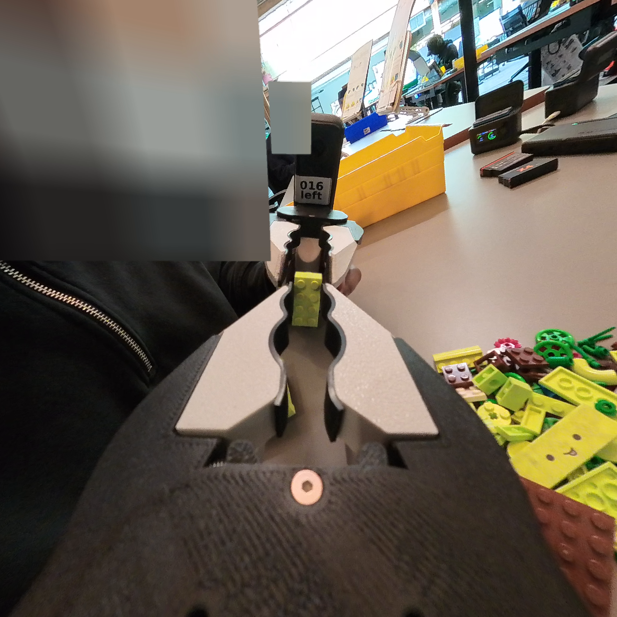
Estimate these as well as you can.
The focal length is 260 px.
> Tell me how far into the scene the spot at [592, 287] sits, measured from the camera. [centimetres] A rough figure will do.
Close to 19 centimetres.
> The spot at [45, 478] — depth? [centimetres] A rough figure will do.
Around 13 centimetres.
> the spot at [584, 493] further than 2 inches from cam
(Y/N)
Y
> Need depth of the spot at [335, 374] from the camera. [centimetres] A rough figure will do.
The depth is 8 centimetres.
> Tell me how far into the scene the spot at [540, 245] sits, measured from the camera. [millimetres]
251 millimetres from the camera.
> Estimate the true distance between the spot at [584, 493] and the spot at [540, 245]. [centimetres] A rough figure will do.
Somewhere around 23 centimetres.
